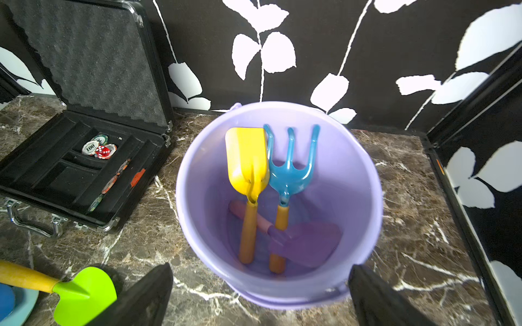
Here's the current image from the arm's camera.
Which image direction, left or right, takes a centred tool toward the green shovel near (87, 294)?
Left.

If I tell a helper to swap the purple shovel near (307, 242) with the green shovel near (87, 294), in which direction would they carry the purple shovel near (307, 242) across the image, right or left?
Left.

Which direction, left or right, would a camera pan that heads toward the purple bucket near (341, 198)?
Right.

